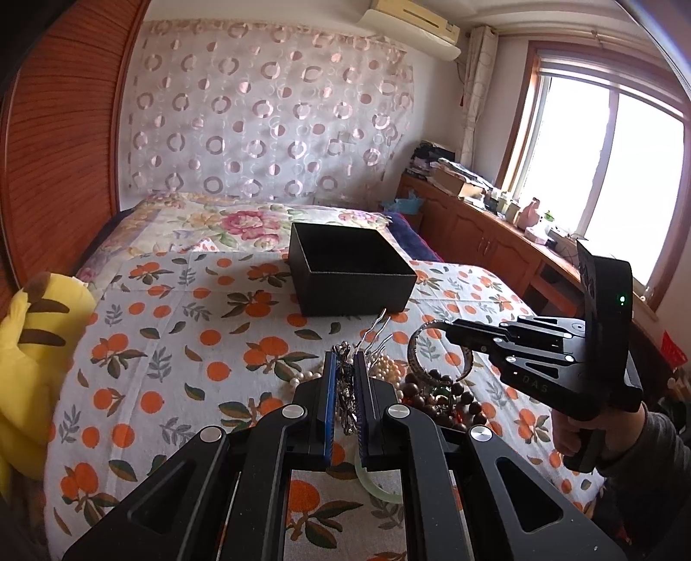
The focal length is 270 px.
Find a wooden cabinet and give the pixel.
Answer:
(484, 233)

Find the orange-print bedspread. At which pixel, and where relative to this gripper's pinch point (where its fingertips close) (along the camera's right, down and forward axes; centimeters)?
[173,345], offset (-15.9, 1.4, 7.6)

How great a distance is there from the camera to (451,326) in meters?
0.216

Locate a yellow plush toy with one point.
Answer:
(35,345)

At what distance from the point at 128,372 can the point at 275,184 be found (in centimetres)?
204.3

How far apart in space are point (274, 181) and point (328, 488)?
83.62 inches

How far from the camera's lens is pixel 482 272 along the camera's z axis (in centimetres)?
51.0

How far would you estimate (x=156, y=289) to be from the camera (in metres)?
0.258

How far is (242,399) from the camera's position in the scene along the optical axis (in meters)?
0.188

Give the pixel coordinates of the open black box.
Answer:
[350, 272]

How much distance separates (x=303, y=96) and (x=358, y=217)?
1133 millimetres

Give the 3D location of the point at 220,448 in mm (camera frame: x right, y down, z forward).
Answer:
(-36, 44, 61)

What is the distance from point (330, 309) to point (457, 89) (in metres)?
2.672

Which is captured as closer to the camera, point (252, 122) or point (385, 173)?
point (252, 122)

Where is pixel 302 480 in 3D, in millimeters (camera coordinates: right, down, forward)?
(-29, 127, 146)

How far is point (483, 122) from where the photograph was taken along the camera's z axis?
67.27 inches

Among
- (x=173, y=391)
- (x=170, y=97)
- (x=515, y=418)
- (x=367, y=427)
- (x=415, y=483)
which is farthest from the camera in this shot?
(x=170, y=97)

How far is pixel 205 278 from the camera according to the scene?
0.297 m

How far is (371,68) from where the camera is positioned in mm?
1534

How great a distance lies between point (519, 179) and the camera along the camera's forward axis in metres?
1.651

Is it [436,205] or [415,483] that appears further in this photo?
[436,205]
